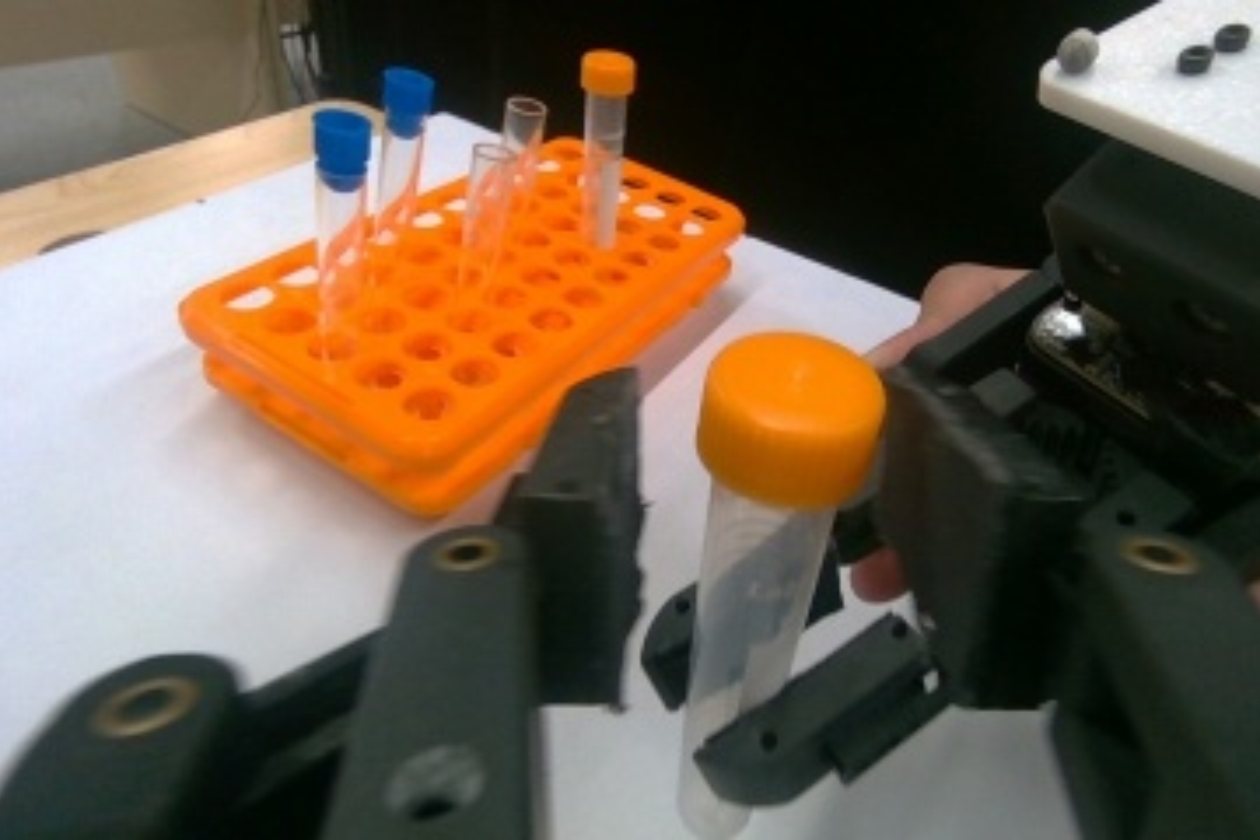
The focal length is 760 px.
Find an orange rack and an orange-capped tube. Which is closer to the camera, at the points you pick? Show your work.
Orange rack: pixel (414, 393), depth ≈ 25.8 cm
Orange-capped tube: pixel (792, 393), depth ≈ 9.1 cm
Depths: 9.1 < 25.8
Closer to the camera: orange-capped tube
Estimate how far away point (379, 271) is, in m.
0.309
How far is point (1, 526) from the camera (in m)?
0.246
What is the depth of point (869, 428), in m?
0.090
